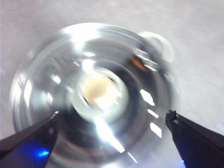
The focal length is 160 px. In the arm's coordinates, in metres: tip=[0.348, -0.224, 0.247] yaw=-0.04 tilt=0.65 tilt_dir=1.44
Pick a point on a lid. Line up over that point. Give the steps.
Lid: at (42, 88)
Where the gripper would land: (107, 126)
Offset right in the image ≈ -0.110 m
Offset up in the image ≈ 0.057 m
Image right, in the arm's axes = (cos(yaw), sin(yaw)) = (cos(-0.04), sin(-0.04)) = (0.999, -0.040)
Image up, in the arm's axes = (-sin(yaw), cos(yaw)) = (0.040, 0.999)
Move = offset right × image right + offset up × image up = -0.110 × (0.999, -0.040) + 0.057 × (0.040, 0.999) = (-0.108, 0.061) m
New position = tip + move = (0.348, -0.224) + (-0.108, 0.061) = (0.240, -0.163) m
Length of the move = √((-0.108)² + 0.061²) = 0.124 m
Lined up already (within 0.02 m)? 0.124 ≥ 0.02, so no
